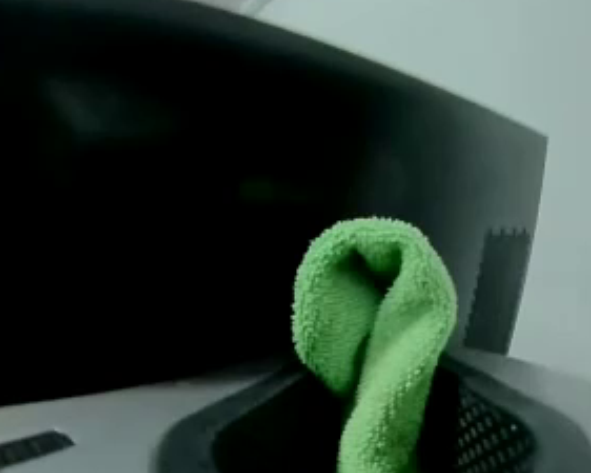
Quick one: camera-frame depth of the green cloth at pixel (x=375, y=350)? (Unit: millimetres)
85 millimeters.
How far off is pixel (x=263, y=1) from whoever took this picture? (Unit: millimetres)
1683 millimeters.
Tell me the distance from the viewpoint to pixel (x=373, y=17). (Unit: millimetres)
781 millimeters.
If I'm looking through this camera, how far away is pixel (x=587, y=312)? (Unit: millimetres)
329 millimeters.
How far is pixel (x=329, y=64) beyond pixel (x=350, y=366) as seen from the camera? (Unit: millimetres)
27 millimeters.
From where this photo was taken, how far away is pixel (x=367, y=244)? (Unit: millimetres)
86 millimeters.
